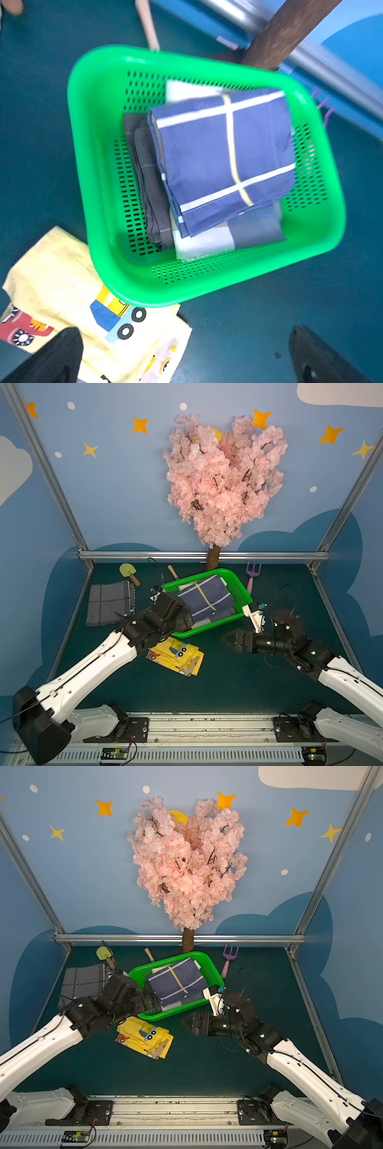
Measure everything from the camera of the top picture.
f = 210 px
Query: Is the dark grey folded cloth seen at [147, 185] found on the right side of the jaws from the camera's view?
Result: Nope.
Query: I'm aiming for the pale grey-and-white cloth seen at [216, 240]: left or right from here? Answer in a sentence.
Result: To bring the tool in line with the pale grey-and-white cloth seen at [216, 240], nudge it right.
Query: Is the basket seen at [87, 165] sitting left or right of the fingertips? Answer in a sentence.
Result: With respect to the fingers, the basket seen at [87, 165] is located on the left.
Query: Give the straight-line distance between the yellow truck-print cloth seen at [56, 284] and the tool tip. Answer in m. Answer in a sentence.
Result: Distance from the claw tips to the yellow truck-print cloth seen at [56, 284] is estimated at 0.207m.
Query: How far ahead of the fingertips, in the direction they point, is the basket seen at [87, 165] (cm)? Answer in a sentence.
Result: Measured along the approach axis, the fingertips are short of the basket seen at [87, 165] by 12.0cm.
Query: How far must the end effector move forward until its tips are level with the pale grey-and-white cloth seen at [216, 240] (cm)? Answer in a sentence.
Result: The pale grey-and-white cloth seen at [216, 240] lies ahead of the gripper tips, along the gripper axis, by 16.5cm.
